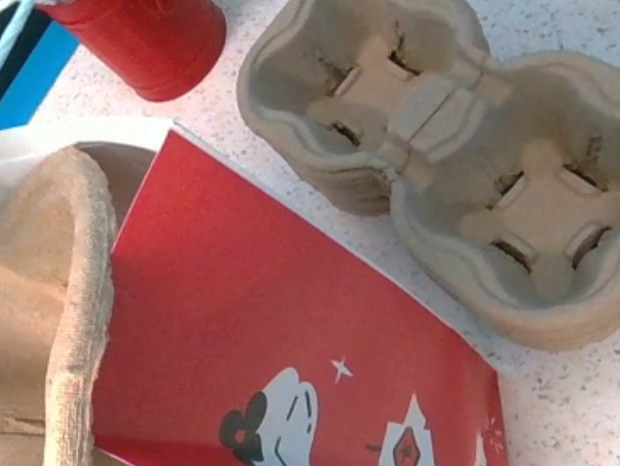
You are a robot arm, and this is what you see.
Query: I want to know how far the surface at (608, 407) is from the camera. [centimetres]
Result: Approx. 30.9 centimetres.
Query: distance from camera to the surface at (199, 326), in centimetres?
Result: Approx. 13.0 centimetres.
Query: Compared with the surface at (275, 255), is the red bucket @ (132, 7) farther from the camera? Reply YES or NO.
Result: YES.
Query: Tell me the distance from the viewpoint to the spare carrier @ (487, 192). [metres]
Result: Approx. 0.315 metres.
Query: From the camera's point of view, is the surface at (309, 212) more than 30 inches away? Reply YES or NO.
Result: NO.
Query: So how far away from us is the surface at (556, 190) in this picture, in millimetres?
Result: Approx. 308 millimetres.
